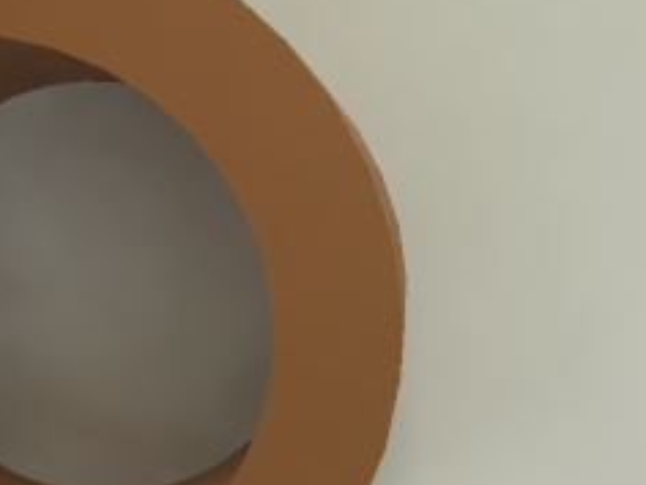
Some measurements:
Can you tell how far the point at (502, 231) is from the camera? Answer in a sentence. The distance between the camera and the point at (502, 231) comes out to 16.4 cm.
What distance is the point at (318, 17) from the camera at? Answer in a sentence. In this image, the depth of the point at (318, 17) is roughly 16.6 cm.
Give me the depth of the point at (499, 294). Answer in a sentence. The photo places the point at (499, 294) at a depth of 16.5 cm.
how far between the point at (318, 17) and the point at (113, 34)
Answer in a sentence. As the crow flies, the point at (318, 17) to the point at (113, 34) is 5.4 cm.
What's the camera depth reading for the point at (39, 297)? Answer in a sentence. The z-distance from the camera to the point at (39, 297) is 17.4 cm.
